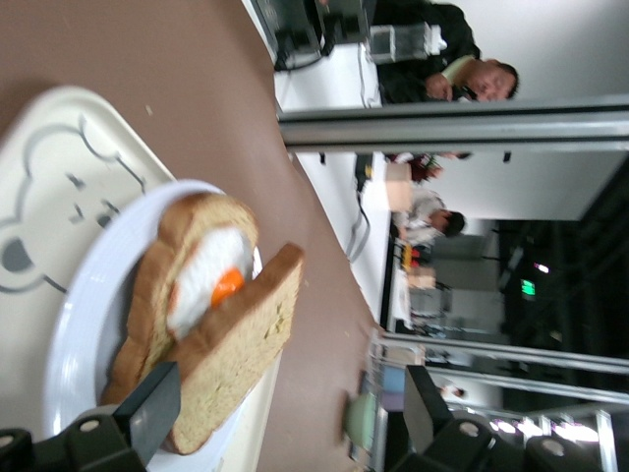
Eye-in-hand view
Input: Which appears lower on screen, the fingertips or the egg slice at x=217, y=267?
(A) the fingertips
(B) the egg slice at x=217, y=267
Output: A
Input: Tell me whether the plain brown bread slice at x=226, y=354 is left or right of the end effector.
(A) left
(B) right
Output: A
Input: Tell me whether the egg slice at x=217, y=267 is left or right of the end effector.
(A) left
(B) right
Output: A
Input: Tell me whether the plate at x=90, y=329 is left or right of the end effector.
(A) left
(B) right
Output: A
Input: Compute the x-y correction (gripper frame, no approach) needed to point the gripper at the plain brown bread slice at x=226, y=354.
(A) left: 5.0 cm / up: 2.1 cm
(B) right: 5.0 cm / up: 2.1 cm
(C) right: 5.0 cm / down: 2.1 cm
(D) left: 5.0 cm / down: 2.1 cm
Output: D
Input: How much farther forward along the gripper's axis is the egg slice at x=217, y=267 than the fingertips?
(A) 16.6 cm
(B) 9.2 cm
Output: B
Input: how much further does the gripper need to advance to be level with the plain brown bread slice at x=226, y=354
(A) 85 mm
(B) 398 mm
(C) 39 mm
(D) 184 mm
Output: A
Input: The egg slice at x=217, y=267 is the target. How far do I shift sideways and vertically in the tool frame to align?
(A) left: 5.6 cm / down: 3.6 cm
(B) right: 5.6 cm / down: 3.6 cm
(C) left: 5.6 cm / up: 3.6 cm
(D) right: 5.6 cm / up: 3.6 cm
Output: C
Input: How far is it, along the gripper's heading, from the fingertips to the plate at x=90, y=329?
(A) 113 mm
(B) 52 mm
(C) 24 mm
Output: C
